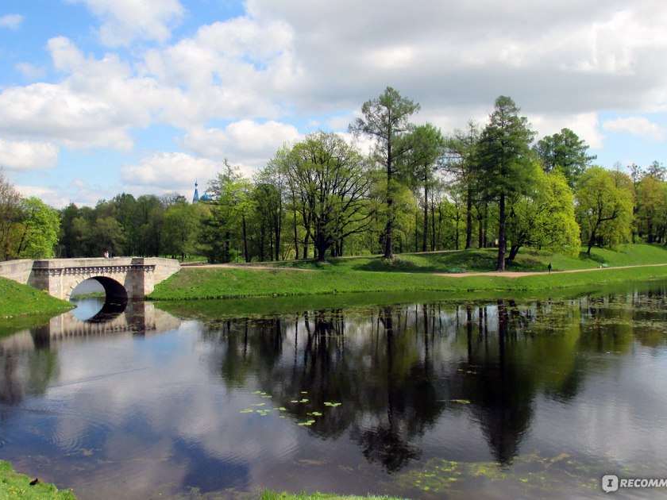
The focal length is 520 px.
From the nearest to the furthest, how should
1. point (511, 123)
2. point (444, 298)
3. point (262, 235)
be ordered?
point (444, 298)
point (511, 123)
point (262, 235)

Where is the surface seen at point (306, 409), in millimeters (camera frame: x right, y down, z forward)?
(-926, 5412, 17849)

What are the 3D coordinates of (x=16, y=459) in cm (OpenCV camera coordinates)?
(-864, 570, 1447)

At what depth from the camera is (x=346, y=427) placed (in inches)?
633

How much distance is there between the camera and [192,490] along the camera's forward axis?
489 inches

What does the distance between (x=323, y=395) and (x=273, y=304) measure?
24.8 meters

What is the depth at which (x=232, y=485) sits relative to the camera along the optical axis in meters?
12.6

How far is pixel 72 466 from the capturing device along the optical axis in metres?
14.0

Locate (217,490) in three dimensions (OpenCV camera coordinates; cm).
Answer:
(-272, 565, 1240)

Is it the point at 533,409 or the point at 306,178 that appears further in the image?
the point at 306,178

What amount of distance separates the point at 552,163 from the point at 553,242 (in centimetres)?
2300

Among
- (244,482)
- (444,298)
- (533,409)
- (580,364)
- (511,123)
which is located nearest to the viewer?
(244,482)

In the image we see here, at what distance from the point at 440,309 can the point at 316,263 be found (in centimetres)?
2099

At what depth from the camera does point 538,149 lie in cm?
7848

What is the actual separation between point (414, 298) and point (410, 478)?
34831mm

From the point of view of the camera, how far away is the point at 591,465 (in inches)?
517

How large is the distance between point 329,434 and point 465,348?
13077 millimetres

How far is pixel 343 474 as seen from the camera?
1308 cm

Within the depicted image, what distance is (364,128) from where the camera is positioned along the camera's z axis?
58.1m

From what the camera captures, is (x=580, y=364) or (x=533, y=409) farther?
(x=580, y=364)

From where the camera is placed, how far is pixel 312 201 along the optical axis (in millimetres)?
59369

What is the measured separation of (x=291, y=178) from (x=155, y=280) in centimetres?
1896

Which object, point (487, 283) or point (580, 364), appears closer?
point (580, 364)
